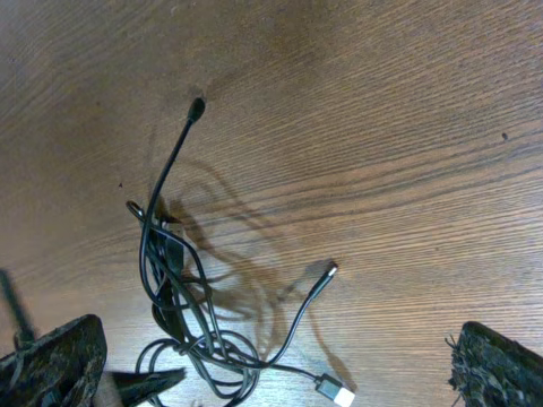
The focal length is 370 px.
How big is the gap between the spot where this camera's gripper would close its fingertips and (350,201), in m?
0.15

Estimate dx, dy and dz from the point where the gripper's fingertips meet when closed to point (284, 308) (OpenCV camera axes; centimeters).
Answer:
(0.7, 4.7, 19.2)

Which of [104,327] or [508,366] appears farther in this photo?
[104,327]

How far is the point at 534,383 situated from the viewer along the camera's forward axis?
0.07 m

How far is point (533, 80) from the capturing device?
0.566 feet

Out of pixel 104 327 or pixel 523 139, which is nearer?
pixel 523 139

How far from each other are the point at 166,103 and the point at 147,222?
0.335 ft

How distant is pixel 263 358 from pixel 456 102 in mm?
249

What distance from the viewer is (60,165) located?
14.49 inches

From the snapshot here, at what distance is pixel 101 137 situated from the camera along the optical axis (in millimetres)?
328

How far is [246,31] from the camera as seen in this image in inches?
9.27

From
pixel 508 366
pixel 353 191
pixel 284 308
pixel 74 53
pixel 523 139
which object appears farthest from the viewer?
pixel 74 53

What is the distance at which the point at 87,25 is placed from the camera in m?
0.30

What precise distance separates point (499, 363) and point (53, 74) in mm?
385

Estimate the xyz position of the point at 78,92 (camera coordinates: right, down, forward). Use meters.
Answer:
(-0.169, -0.098, 0.325)

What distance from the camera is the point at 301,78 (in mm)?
227

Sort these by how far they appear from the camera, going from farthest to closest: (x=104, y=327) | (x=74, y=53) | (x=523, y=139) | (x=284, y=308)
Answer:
(x=104, y=327)
(x=74, y=53)
(x=284, y=308)
(x=523, y=139)

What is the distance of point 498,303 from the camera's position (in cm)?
21.0

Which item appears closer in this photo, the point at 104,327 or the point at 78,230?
the point at 78,230

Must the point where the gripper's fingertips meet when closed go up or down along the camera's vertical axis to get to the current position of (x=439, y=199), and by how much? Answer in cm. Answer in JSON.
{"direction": "up", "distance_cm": 3.7}

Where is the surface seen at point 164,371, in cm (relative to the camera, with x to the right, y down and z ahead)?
(-11.2, 17.7, 38.9)

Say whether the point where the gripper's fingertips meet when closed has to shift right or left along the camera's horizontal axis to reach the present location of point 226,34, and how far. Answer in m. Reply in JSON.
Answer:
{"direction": "left", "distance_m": 0.032}

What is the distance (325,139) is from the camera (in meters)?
0.23

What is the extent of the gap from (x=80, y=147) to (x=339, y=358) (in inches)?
11.56

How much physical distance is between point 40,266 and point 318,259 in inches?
14.28

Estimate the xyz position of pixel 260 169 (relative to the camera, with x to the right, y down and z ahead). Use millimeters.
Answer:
(-7, -24, 260)

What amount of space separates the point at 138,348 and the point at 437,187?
348 mm
